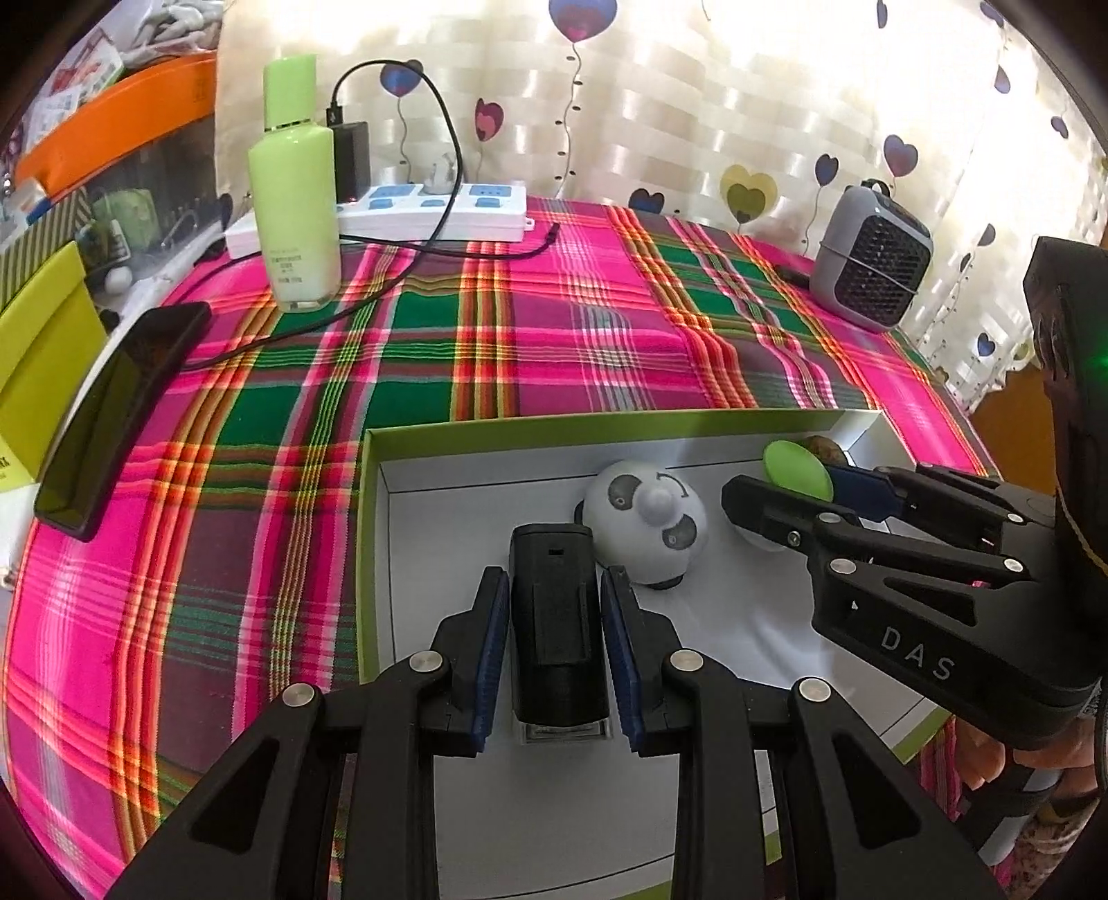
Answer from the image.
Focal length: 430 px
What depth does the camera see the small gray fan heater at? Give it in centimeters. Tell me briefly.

It's about 25.9 centimetres away.

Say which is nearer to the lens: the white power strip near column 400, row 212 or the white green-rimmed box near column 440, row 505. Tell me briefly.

The white green-rimmed box is closest.

